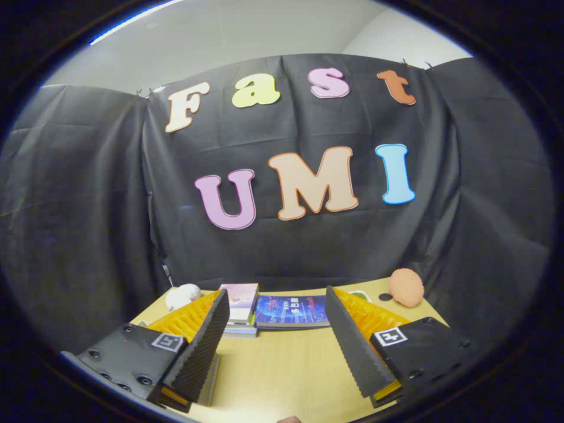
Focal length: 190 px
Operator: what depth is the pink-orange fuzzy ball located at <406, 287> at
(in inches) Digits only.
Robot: 19.3
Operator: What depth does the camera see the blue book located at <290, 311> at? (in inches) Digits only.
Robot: 21.0
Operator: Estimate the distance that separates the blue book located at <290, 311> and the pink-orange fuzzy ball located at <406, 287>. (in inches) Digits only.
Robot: 15.6
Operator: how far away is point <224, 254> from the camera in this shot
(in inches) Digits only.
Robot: 36.1
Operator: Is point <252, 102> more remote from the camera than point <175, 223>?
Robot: no
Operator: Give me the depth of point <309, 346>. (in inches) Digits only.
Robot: 16.1
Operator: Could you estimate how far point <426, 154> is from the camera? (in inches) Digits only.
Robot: 27.6
